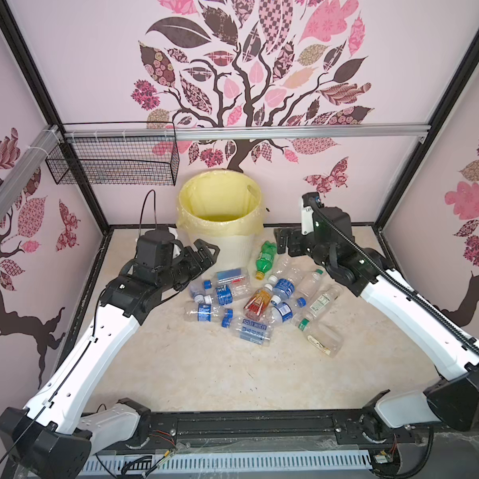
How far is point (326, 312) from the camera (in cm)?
97.2
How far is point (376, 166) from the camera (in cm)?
110.3
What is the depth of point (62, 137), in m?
0.914
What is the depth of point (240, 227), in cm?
84.6
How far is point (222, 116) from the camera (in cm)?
92.8
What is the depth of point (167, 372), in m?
0.866
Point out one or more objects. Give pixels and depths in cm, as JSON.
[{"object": "soda water labelled bottle", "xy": [254, 331], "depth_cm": 87.4}, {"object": "clear slim bottle beside bin", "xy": [196, 289], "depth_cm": 101.2}, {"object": "black wire mesh basket", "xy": [61, 175], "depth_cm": 90.0}]
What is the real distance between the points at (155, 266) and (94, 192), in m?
0.760
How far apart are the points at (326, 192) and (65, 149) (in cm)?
96.3
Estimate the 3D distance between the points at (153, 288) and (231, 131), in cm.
65.0
